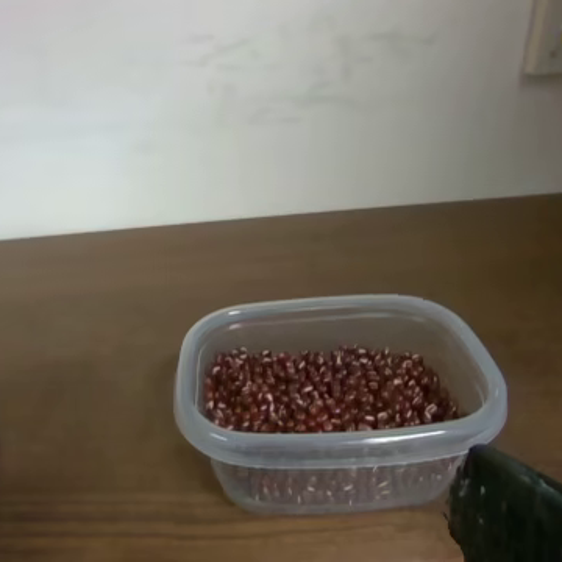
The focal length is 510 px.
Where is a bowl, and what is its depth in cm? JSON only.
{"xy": [353, 470], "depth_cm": 23.6}
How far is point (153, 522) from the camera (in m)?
0.277
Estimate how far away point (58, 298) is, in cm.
49.7
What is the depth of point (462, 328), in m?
0.278
